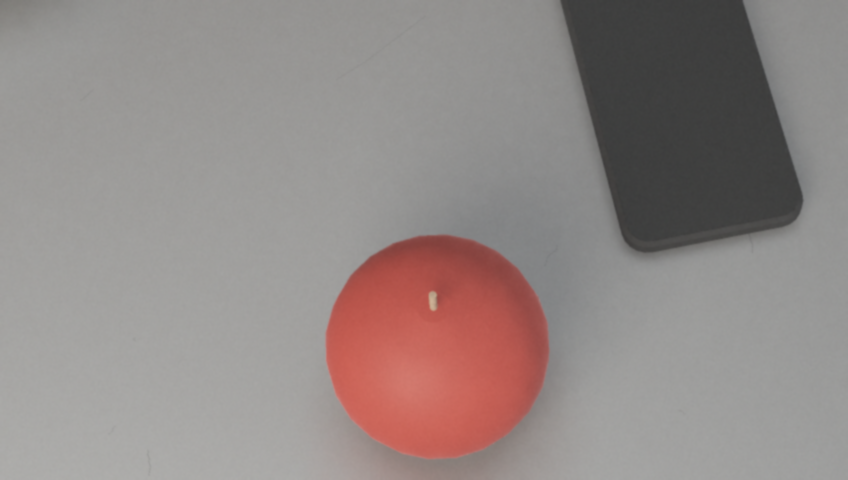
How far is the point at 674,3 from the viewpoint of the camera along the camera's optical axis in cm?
75.6

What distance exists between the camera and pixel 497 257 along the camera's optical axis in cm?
66.0

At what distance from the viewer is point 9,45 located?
0.770m

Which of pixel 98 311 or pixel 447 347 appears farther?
pixel 98 311

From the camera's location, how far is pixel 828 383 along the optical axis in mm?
697

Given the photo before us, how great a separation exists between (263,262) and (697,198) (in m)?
0.165

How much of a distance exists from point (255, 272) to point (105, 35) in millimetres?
123

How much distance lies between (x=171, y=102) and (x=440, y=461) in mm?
183

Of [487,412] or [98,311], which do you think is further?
[98,311]

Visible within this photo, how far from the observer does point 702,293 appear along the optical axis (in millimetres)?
713

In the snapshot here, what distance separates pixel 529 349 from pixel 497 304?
19 millimetres

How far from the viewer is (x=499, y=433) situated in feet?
2.151

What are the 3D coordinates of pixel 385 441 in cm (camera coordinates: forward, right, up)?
(65.8, -1.3, -6.9)

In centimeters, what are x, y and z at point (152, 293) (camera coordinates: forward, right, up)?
(72.2, -10.2, -2.0)

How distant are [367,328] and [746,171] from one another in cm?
17.2

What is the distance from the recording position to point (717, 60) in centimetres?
74.4

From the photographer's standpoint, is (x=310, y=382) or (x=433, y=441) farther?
(x=310, y=382)

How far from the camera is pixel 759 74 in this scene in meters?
0.741

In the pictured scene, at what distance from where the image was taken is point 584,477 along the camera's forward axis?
0.686m

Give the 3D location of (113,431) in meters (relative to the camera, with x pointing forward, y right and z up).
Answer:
(0.700, -0.113, -0.070)

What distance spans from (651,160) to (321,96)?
132 mm
